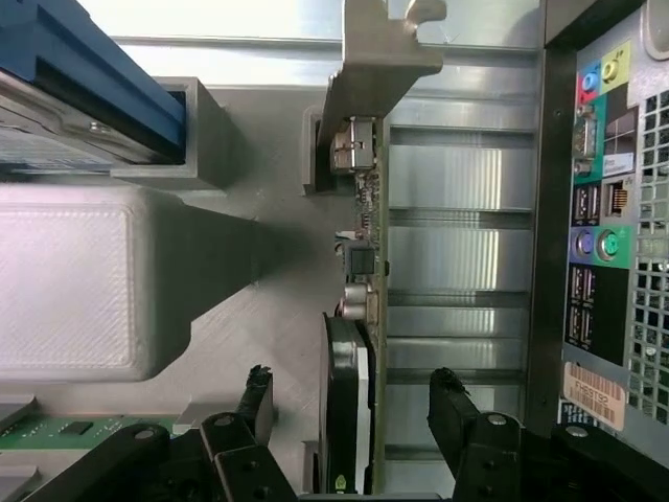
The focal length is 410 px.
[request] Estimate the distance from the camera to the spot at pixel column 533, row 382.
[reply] Around 19.2 centimeters.
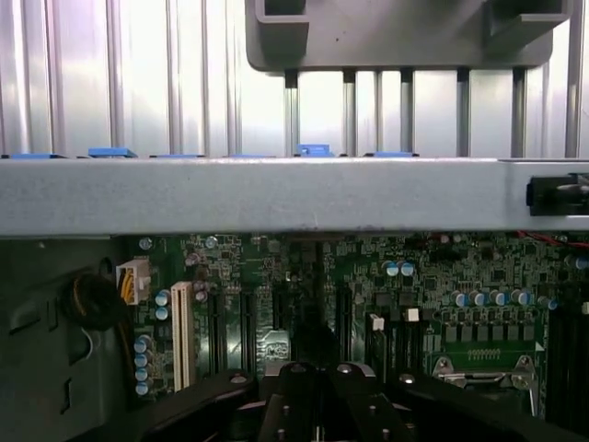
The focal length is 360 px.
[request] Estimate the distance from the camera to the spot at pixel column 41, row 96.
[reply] Around 23.6 centimeters.
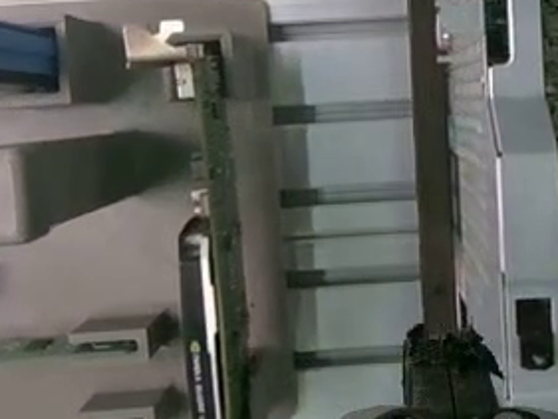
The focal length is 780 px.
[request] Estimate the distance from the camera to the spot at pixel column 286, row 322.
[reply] Around 38.8 centimeters.
